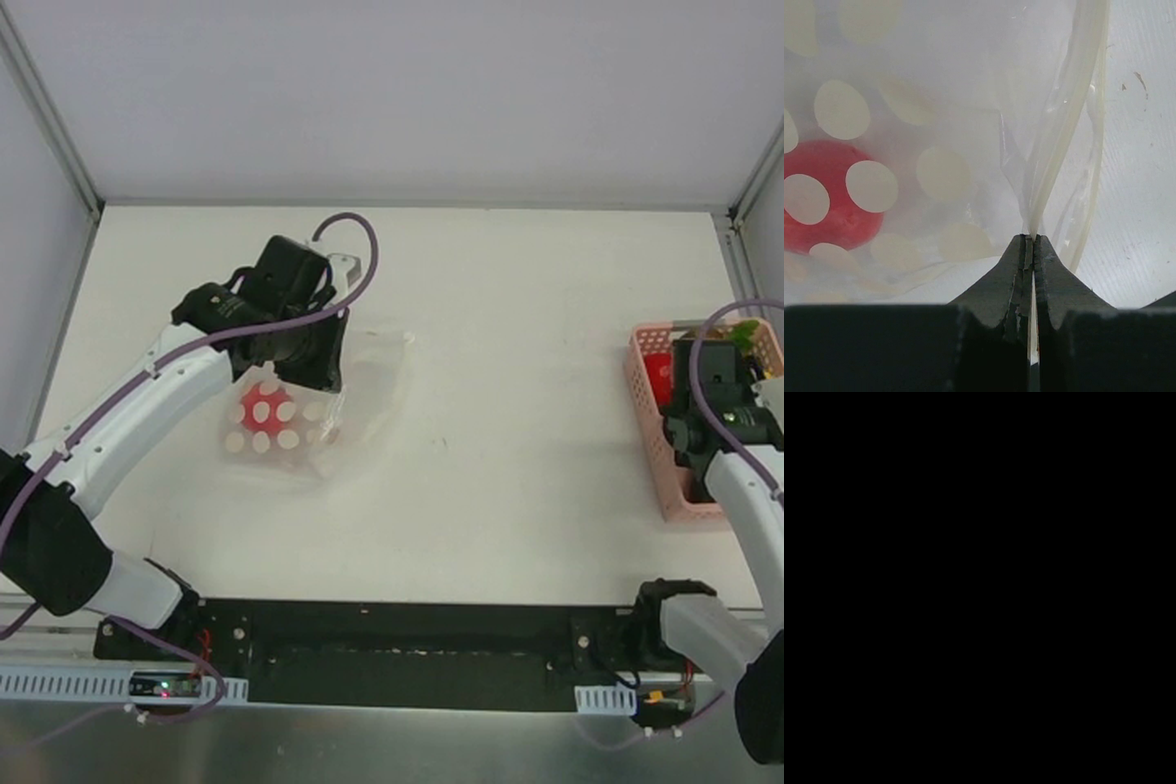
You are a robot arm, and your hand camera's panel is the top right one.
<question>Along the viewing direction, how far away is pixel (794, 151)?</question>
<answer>303 millimeters from the camera.</answer>
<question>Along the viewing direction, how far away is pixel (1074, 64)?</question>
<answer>292 millimeters from the camera.</answer>
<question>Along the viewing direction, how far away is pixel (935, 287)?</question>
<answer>353 millimeters from the camera.</answer>
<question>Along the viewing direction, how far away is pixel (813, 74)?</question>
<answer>288 millimeters from the camera.</answer>
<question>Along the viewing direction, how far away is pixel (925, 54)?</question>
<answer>286 millimeters from the camera.</answer>
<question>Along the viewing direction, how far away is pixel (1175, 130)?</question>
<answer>307 millimeters from the camera.</answer>
